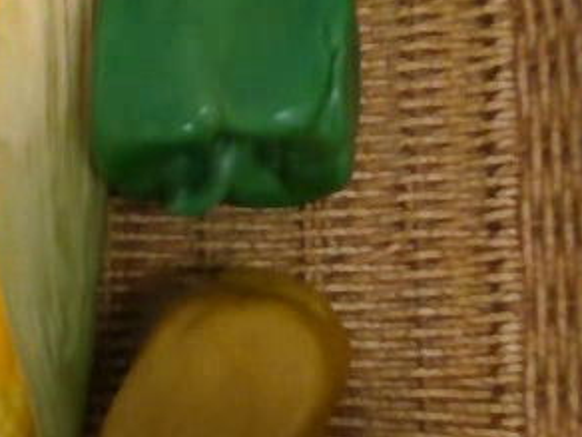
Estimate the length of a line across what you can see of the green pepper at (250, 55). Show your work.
Physical span ≈ 6.2 cm
Edge pixels: (92, 55), (357, 55)
Apparent span = 357 − 92 = 265 px
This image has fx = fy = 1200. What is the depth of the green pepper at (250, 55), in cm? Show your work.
Depth = focal length × physical span / apparent span = 1200 × 6.2 / 265 = 28.1 cm
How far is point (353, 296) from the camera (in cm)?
32.8
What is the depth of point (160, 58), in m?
0.282
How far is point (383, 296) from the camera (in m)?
0.326
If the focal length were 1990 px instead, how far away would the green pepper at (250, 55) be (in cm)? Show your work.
Depth = focal length × physical span / apparent span = 1990 × 6.2 / 265 = 46.6 cm
